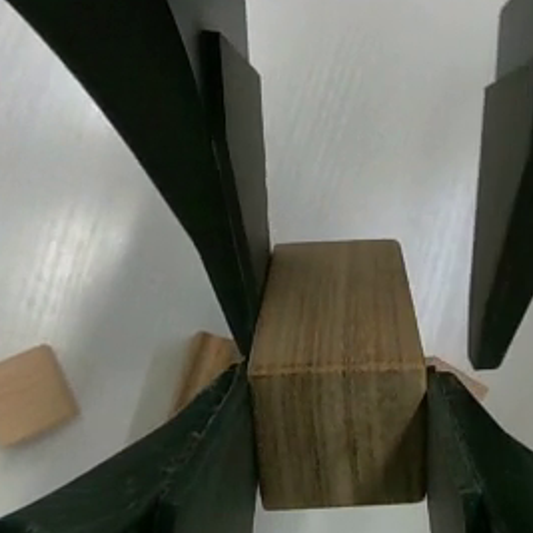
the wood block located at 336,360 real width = 29 millimetres
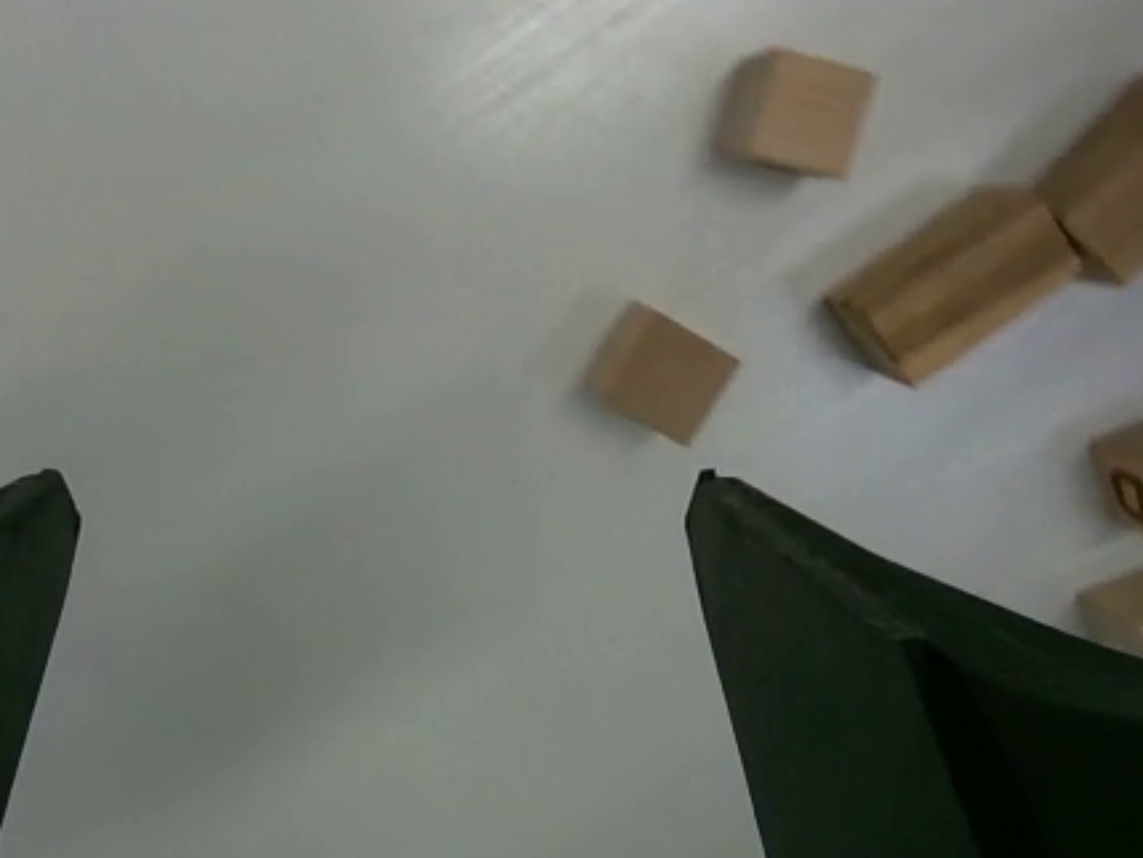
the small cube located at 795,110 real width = 38 millimetres
